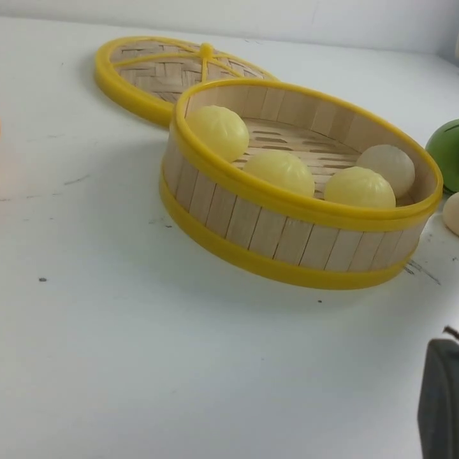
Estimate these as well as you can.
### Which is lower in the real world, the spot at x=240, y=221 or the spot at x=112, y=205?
the spot at x=112, y=205

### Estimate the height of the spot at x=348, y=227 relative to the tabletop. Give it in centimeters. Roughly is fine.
around 5 cm

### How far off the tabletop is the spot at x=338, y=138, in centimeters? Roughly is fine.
around 3 cm

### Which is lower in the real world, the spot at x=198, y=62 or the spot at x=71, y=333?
the spot at x=71, y=333

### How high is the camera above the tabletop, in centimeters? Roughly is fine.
around 24 cm

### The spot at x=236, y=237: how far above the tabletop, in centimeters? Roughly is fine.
around 2 cm

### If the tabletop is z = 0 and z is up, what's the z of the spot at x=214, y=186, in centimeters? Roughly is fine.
around 5 cm

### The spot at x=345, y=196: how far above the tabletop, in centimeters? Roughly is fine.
around 5 cm

